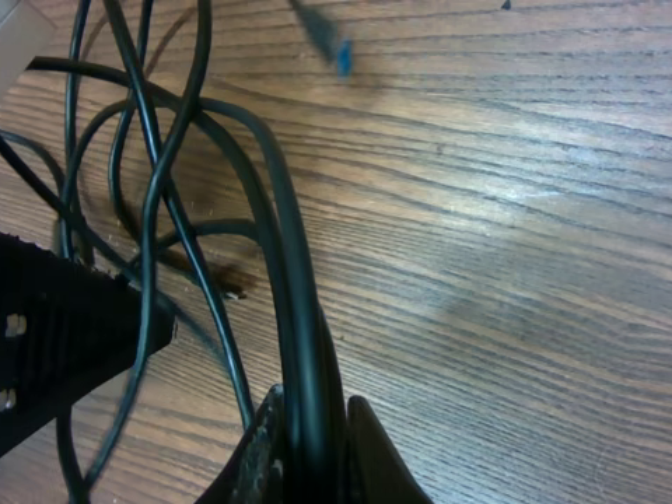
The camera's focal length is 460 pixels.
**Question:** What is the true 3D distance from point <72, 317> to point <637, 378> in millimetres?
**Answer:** I'd say 193 mm.

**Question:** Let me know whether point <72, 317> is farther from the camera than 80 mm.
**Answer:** Yep.

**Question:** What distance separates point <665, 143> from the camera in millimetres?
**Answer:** Somewhere near 155 mm.

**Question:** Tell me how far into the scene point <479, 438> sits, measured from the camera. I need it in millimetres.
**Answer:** The depth is 182 mm.

